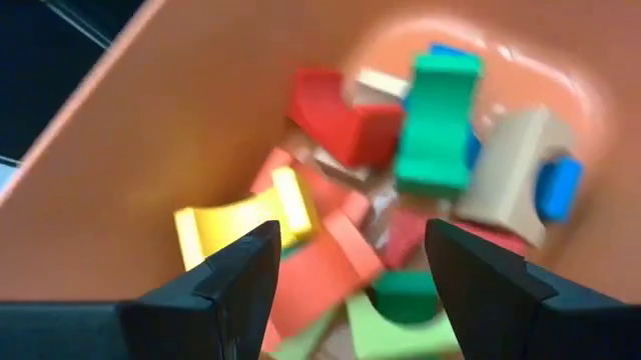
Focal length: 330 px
Horizontally speaking, is the blue block seen at (562, 171) right of the tool tip? yep
left/right + up/down from the tool axis to the small green block seen at (404, 288) 2.7 cm to the right, 4.0 cm down
Estimate the gripper-frame move that brings the fingertips to the red block seen at (357, 130). 0.5 cm to the right, 2.7 cm up, 5.1 cm forward
How much more forward travel do the fingers need to be level with the blue block seen at (562, 171)? 4.1 cm
How far ahead of the fingertips is the small green block seen at (404, 288), measured along the gripper's pointing direction? 2.6 cm
